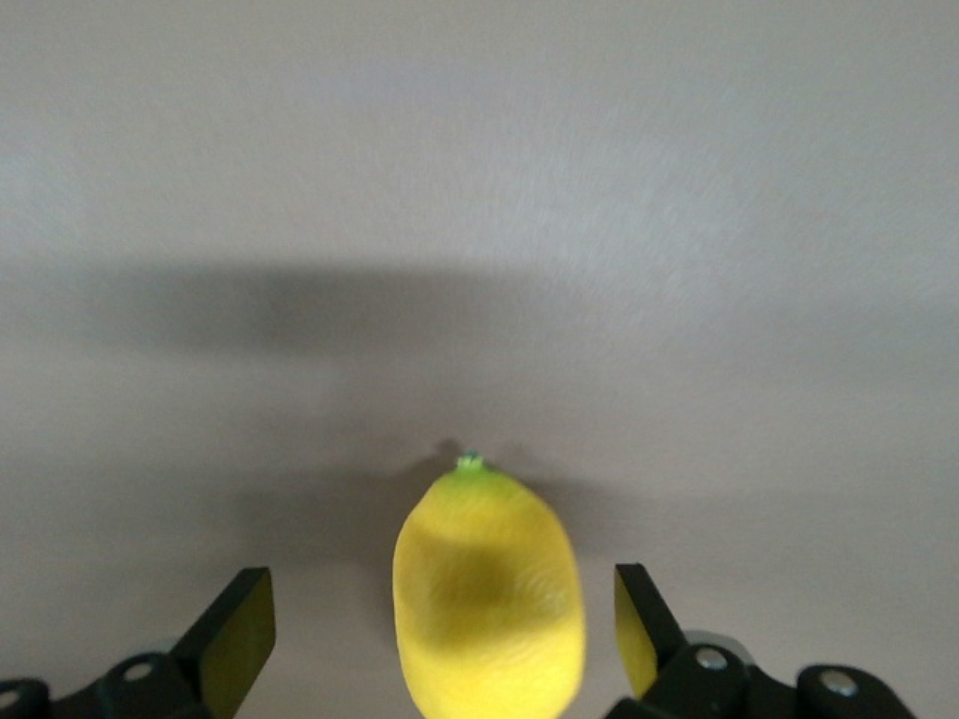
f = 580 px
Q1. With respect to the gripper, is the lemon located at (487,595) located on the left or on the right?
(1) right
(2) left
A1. (1) right

